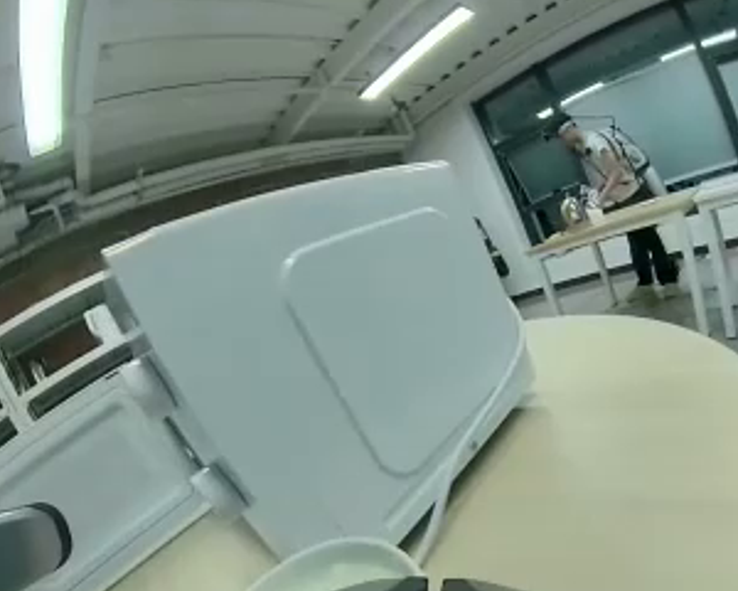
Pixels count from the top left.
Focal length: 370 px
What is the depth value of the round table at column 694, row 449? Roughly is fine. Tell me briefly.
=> Around 18 cm.
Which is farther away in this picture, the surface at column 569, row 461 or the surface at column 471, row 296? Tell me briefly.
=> The surface at column 471, row 296, by depth.
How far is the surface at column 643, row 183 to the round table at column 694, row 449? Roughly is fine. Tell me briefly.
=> It comes to 307 cm.
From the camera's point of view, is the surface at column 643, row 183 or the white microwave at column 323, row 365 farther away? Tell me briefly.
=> That would be the surface at column 643, row 183.
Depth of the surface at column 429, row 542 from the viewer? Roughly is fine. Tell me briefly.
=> The depth is 22 cm.
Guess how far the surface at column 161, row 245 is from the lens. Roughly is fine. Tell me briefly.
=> About 20 cm from the camera.
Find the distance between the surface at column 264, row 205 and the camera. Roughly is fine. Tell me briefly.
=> 24 cm.
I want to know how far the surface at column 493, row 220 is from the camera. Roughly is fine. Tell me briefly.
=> 482 cm.
